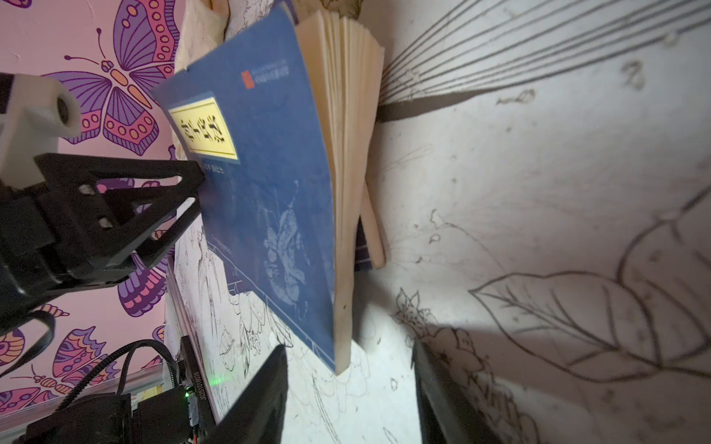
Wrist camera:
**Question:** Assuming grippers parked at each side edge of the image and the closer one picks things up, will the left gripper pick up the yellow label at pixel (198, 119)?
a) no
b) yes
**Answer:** b) yes

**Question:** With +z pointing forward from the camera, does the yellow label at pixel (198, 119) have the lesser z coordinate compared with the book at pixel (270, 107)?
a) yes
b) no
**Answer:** b) no

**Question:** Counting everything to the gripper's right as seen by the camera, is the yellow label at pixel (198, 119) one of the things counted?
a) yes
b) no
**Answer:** b) no

